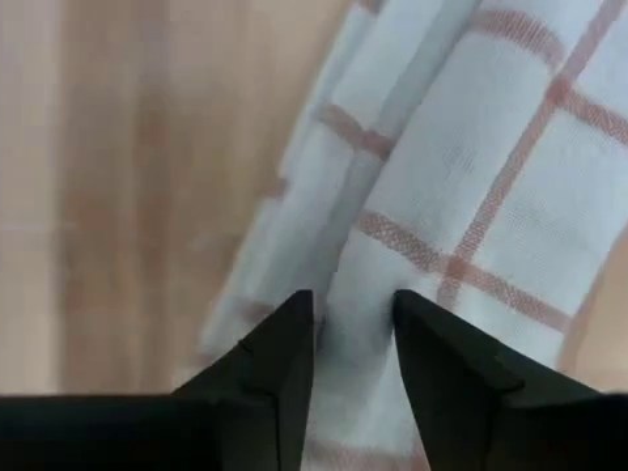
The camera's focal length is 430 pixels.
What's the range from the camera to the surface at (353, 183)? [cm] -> 11.9 centimetres
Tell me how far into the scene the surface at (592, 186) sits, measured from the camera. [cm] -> 12.2 centimetres
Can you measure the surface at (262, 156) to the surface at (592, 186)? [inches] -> 3.9 inches
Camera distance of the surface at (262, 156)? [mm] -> 131 millimetres
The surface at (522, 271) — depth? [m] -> 0.120 metres
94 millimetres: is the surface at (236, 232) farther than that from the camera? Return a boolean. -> True
